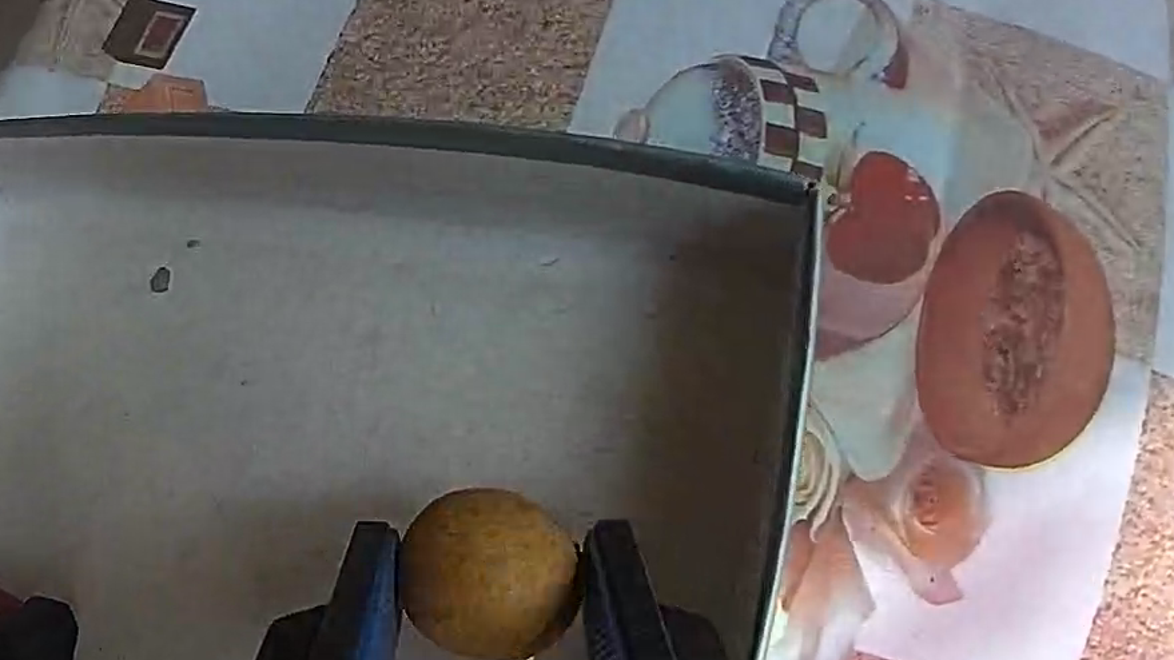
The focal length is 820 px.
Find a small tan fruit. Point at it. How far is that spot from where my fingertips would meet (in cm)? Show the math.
Where the fingertips would meet: at (494, 568), depth ≈ 12.9 cm
Small tan fruit: at (489, 565), depth ≈ 11.2 cm
Ahead = object depth − fingertip depth = 11.2 − 12.9 = -1.7 cm
Right of the fingertips ≈ -0.1 cm
Down from the fingertips ≈ -0.5 cm
Straight-line distance = √(ahead² + right² + down²) = √((-1.7)² + (-0.1)² + (-0.5)²) = 1.8 cm
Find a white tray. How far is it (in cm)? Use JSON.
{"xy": [385, 318], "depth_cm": 16.1}
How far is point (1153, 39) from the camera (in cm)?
13.1
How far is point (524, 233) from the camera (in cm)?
15.5
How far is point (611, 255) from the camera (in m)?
0.151
